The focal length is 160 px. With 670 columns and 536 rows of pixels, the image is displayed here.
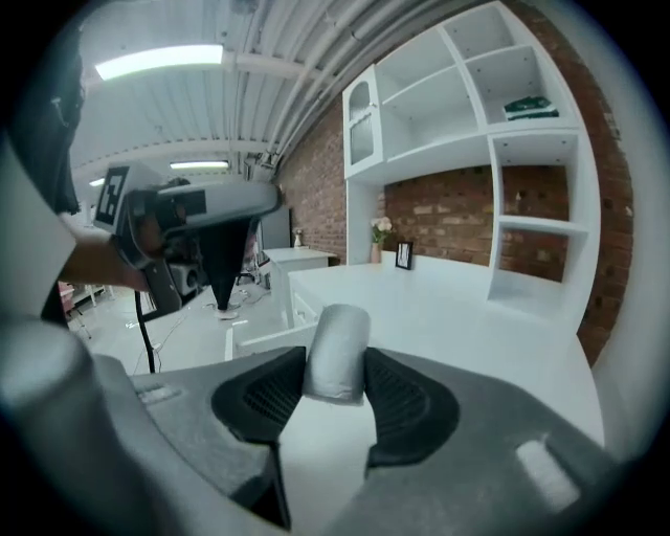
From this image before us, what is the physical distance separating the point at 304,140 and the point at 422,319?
2812mm

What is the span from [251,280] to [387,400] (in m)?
3.71

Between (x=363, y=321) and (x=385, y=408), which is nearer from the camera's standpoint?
(x=385, y=408)

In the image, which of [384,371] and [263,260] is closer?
[384,371]

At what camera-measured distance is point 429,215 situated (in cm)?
77.5

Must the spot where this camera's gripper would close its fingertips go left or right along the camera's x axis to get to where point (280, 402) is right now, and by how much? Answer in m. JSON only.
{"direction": "left", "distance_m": 0.027}

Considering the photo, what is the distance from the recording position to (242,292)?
2.54 m

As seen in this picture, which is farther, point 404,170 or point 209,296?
point 209,296

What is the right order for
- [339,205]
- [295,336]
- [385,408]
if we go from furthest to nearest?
[339,205] > [295,336] > [385,408]

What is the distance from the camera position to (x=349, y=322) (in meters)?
0.11

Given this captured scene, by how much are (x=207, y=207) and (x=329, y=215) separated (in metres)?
1.72

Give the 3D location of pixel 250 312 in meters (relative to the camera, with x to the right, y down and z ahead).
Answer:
(-1.156, 0.592, 1.920)

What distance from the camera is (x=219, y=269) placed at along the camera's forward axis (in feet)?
0.42

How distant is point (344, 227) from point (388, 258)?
683 millimetres

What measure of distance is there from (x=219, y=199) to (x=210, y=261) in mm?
58

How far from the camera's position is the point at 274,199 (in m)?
0.12

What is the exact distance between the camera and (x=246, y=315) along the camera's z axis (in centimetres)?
183.7

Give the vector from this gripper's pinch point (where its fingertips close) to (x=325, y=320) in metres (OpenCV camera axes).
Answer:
(-0.003, -0.014, 0.008)

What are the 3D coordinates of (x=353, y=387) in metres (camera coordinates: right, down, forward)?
(0.010, 0.081, 0.092)

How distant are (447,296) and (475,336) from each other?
0.23 m

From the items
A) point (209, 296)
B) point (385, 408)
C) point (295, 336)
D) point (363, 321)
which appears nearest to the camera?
point (385, 408)

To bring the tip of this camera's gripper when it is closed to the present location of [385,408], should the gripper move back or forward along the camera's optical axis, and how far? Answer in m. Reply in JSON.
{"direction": "back", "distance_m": 0.031}

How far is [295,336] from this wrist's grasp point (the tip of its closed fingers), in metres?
0.30

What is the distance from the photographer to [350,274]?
2.418 feet

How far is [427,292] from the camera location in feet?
1.62

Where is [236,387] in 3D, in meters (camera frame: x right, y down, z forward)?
(-0.041, 0.049, 0.049)

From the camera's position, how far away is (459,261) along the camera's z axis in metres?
0.68
